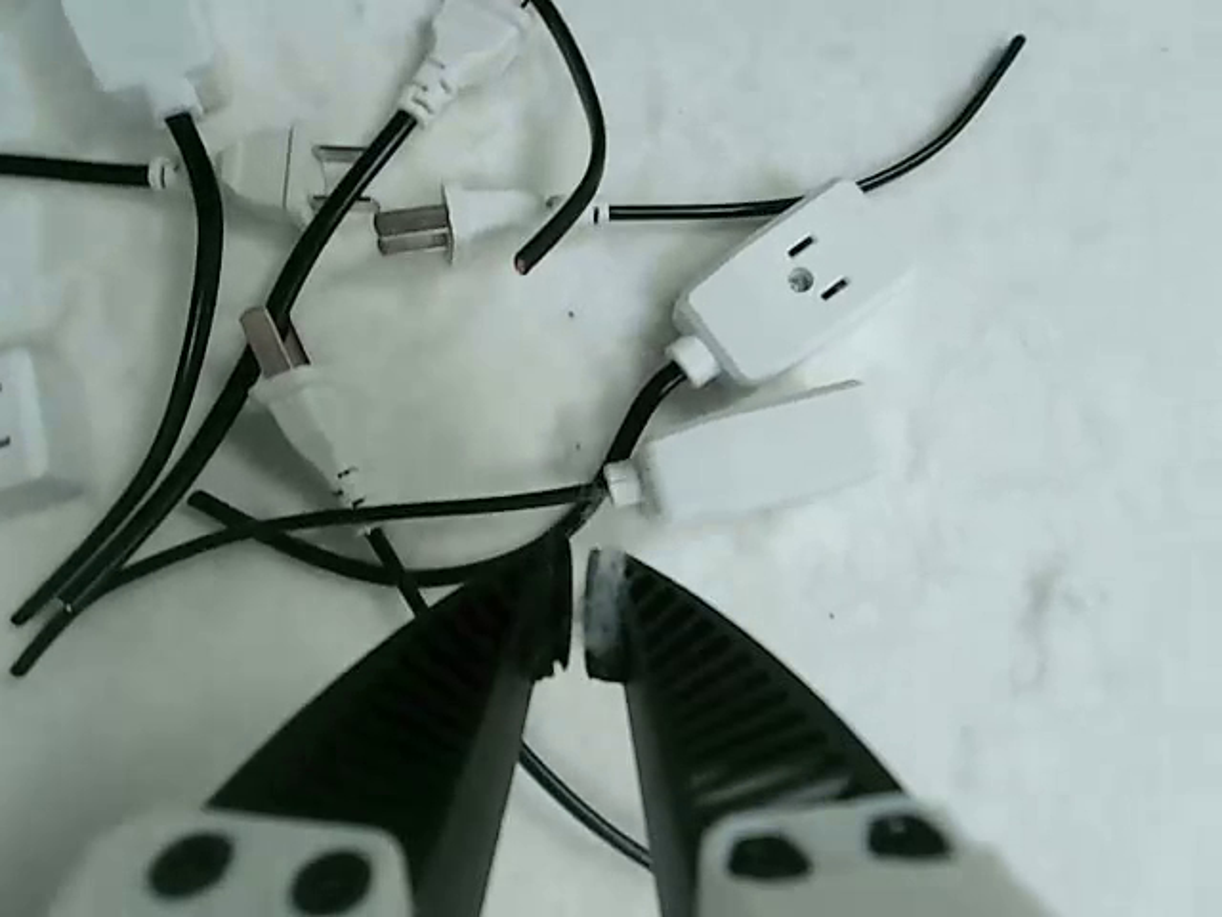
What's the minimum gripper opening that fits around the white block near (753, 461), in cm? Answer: 2.3 cm
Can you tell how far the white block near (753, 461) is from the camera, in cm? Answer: 18.8 cm
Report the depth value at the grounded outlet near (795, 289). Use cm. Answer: 19.6 cm
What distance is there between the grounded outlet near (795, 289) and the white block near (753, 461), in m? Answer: 0.041 m
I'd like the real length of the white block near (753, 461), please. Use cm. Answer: 6.0 cm
